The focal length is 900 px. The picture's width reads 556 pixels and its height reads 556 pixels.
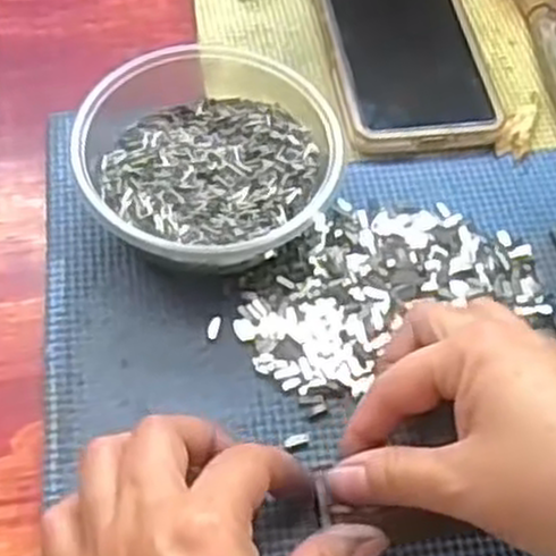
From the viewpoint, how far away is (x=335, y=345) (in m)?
0.378

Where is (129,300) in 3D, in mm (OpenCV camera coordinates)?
(-64, 10, 388)

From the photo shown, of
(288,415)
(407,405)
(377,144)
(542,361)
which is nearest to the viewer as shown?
(542,361)

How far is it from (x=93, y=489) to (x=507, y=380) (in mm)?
144

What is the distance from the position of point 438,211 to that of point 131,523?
0.210 m

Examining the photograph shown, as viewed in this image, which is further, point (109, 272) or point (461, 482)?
point (109, 272)

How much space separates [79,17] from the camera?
1.616ft

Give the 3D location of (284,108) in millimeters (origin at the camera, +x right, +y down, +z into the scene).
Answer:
(3, -79, 414)

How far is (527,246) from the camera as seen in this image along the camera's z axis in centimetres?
41.5

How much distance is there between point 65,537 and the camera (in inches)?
12.41

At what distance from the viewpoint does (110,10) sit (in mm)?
499

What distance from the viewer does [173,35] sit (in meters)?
0.494

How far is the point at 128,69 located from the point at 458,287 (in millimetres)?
174

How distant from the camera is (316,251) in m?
0.400

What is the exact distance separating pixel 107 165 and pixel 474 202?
0.173 m

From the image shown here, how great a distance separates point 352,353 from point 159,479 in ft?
0.361

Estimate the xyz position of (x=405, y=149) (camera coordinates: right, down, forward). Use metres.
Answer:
(0.062, -0.063, 0.441)

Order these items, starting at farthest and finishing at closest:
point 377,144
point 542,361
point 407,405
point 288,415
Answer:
point 377,144 → point 288,415 → point 407,405 → point 542,361

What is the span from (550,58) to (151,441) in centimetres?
29.7

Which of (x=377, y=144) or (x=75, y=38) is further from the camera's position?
(x=75, y=38)

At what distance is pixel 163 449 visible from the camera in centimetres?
31.1

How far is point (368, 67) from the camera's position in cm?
46.4

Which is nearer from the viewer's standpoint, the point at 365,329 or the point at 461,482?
the point at 461,482
